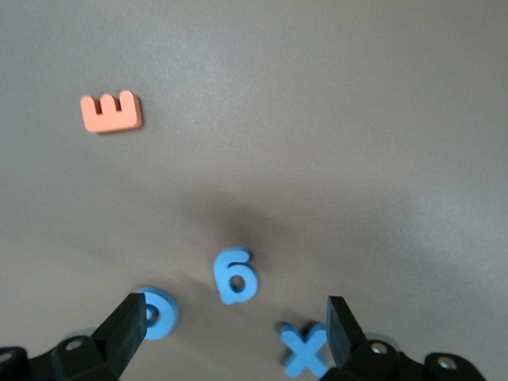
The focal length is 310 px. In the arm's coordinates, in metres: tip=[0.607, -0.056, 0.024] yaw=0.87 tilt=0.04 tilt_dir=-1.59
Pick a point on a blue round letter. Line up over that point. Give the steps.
Blue round letter: pixel (157, 312)
Spot straight below the gripper: (240, 292)
Offset right in the picture ≈ -0.055 m
Offset up in the picture ≈ -0.016 m
Picture right, in the arm's axes = (cos(yaw), sin(yaw)) = (cos(0.87), sin(0.87)) = (0.645, 0.764)
Picture up, in the arm's axes = (-sin(yaw), cos(yaw)) = (-0.764, 0.645)
Move = offset right × picture right + offset up × picture up = -0.055 × (0.645, 0.764) + (-0.016) × (-0.764, 0.645) = (-0.023, -0.052) m
Target = tip + move = (0.607, -0.056) + (-0.023, -0.052) = (0.584, -0.108) m
Distance to move = √((-0.023)² + (-0.052)²) = 0.057 m
Lined up already (within 0.02 m)? 0.057 ≥ 0.02, so no
